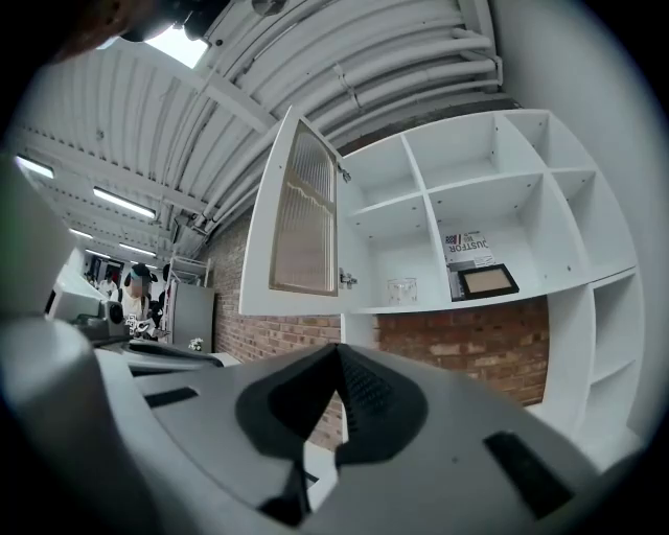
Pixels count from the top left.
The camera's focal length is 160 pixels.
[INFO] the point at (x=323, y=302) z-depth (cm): 37.9
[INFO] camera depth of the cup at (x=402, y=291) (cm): 60.5
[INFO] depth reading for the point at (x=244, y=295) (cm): 22.5
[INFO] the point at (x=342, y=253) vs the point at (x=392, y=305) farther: point at (x=392, y=305)
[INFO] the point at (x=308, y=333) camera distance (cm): 91.8
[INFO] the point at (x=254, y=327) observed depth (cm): 125.3
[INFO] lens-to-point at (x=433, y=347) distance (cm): 54.8
